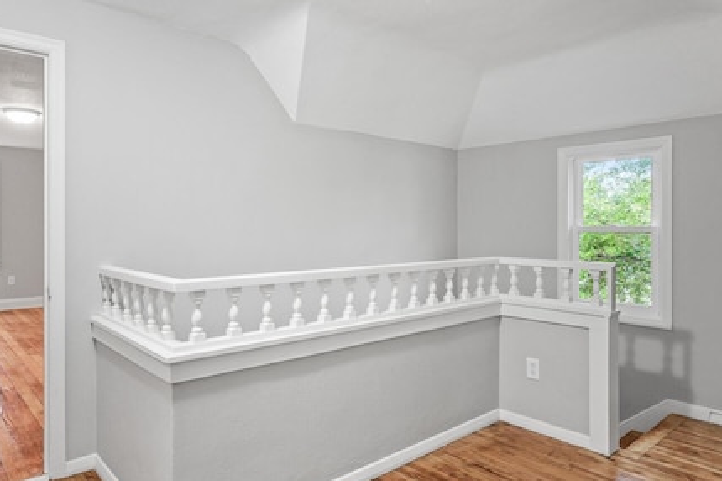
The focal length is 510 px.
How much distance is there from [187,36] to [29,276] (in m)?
5.71

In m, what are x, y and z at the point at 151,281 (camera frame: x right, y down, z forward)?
(-0.85, 0.17, 2.01)

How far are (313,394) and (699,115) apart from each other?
319cm

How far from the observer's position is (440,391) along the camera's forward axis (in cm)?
308

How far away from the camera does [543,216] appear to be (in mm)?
4405

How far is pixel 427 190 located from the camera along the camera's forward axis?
4.52 meters

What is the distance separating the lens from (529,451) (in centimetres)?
305

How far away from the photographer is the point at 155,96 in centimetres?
273

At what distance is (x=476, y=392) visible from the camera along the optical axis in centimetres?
334

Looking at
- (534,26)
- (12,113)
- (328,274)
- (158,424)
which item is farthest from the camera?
(12,113)

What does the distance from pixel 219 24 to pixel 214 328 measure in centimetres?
176

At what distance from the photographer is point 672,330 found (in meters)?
3.87

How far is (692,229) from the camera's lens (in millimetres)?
3743

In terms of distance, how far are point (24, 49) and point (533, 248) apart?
12.6ft

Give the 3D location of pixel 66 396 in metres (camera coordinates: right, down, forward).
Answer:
(-1.48, 0.78, 2.45)

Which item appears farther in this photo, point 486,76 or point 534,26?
point 486,76

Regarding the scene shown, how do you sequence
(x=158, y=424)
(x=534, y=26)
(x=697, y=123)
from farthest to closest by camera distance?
(x=697, y=123) → (x=534, y=26) → (x=158, y=424)

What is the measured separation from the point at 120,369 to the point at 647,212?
3.70 m

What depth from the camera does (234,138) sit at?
3.11m

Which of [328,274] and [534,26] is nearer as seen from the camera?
[328,274]

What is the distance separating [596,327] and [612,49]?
1.75 metres

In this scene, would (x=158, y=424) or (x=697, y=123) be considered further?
(x=697, y=123)

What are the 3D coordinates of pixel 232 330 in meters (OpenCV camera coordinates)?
(-0.52, 0.36, 2.04)
